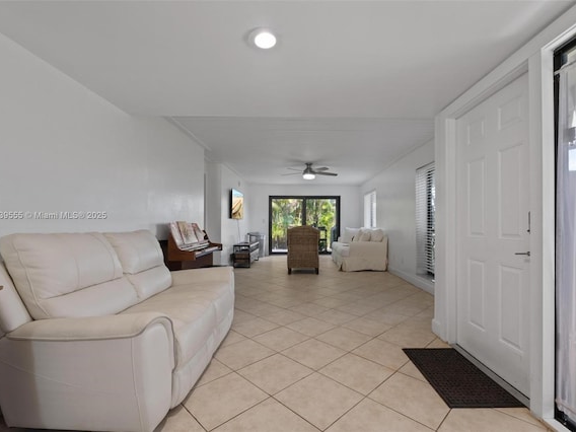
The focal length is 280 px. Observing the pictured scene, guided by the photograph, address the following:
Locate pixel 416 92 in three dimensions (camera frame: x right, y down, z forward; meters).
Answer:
(1.08, -1.03, 2.28)

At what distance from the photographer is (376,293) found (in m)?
4.26

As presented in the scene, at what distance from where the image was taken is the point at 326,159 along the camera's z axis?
5.80 meters

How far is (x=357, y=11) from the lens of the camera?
141cm

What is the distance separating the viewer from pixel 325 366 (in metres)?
2.11

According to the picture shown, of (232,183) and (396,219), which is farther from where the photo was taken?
(232,183)

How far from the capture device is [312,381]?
6.26 feet

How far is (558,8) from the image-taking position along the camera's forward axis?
1.36 meters

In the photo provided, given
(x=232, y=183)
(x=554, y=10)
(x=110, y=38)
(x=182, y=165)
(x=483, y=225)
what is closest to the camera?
(x=554, y=10)

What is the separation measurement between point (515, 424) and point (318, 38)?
2.43m

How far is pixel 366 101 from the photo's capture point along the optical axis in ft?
8.08

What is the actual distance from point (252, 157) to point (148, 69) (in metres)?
3.73

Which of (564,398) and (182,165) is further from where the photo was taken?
(182,165)

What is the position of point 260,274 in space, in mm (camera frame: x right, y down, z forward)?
(-577, 1244, 5973)

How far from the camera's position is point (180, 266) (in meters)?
3.55

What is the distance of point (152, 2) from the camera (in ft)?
4.61

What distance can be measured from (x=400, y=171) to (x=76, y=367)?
18.4 ft

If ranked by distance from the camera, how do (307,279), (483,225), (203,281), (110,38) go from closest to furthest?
(110,38) < (483,225) < (203,281) < (307,279)

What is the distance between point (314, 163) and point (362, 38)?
4.58 meters

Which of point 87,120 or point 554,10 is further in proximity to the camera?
point 87,120

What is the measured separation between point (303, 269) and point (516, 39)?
18.1 feet

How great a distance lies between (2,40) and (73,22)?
531mm

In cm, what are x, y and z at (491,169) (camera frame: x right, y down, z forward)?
(153, -34, 202)
